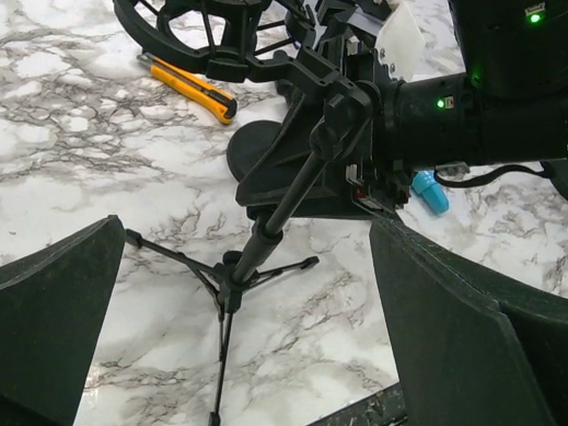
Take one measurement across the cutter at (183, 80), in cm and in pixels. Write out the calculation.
Real size ≈ 13.8 cm
Edge pixels: (146, 55), (234, 114)
Size in pixels = √((234 − 146)² + (114 − 55)²) = 106 px
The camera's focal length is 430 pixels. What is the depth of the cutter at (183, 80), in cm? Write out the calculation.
Depth = focal length × real size ÷ size in pixels = 430 × 13.8 ÷ 106 = 56.0 cm
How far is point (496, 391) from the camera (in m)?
0.07
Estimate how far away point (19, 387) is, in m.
0.09
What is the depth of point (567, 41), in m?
0.18
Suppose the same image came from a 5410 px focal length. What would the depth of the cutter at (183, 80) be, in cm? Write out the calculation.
Depth = focal length × real size ÷ size in pixels = 5410 × 13.8 ÷ 106 = 704.3 cm
